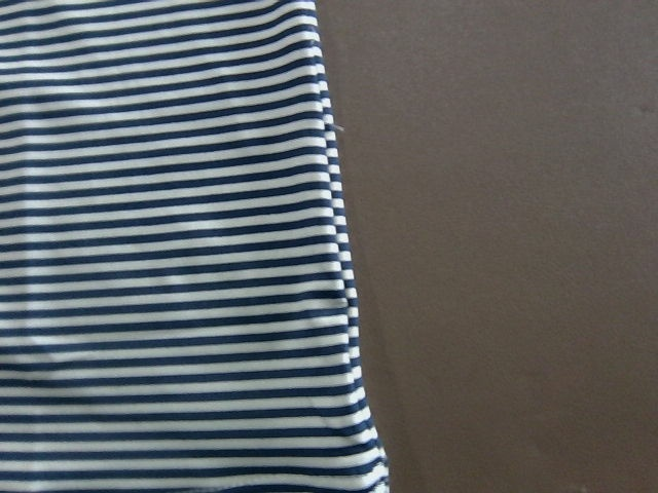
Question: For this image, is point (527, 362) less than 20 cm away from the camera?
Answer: Yes.

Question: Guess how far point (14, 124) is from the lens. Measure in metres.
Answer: It's 0.189 m away.

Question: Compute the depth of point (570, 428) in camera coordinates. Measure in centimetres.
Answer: Around 15.5 cm.

